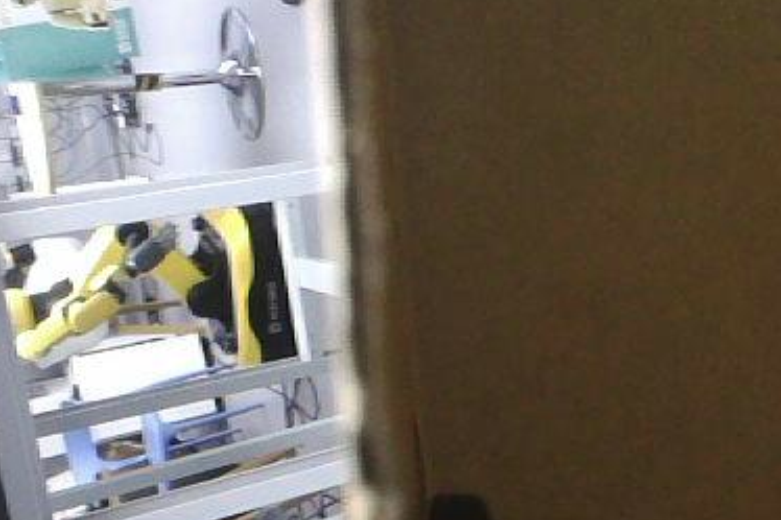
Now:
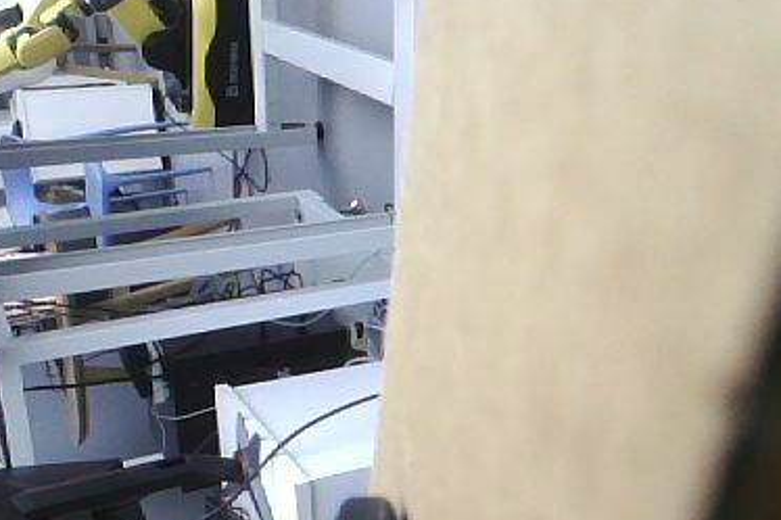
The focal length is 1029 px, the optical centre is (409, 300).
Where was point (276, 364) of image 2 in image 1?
out of view
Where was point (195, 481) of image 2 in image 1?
out of view
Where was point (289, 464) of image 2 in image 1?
out of view
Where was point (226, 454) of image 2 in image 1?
out of view
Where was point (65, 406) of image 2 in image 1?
out of view
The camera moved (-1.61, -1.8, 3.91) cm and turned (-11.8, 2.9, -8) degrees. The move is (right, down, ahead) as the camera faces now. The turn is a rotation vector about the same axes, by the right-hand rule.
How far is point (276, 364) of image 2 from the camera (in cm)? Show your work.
Match in image 1: out of view, so can't triangulate
Estimated depth ~ 214.2 cm
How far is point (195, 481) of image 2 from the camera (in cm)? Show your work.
Match in image 1: out of view, so can't triangulate
Estimated depth ~ 166.7 cm
